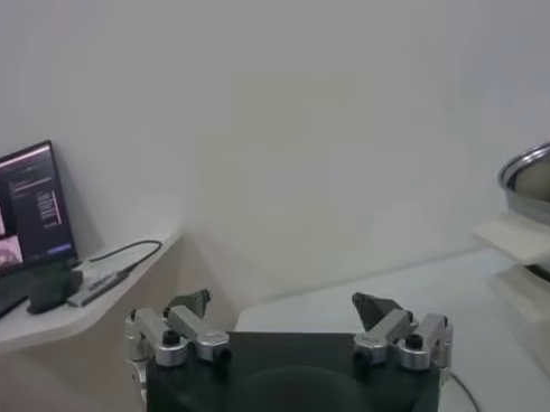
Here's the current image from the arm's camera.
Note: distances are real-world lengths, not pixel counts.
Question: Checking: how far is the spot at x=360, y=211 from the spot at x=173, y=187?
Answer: 36.8 centimeters.

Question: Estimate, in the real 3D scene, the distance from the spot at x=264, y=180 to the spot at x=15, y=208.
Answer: 51.6 centimeters.

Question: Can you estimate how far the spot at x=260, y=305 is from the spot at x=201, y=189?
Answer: 26.1 centimeters.

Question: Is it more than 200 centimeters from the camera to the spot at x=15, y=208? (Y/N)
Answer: N.

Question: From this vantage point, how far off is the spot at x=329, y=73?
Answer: 65.1 centimeters.

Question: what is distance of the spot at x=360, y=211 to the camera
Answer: 70.0 centimeters.

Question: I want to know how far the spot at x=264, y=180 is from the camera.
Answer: 70.8 centimeters.

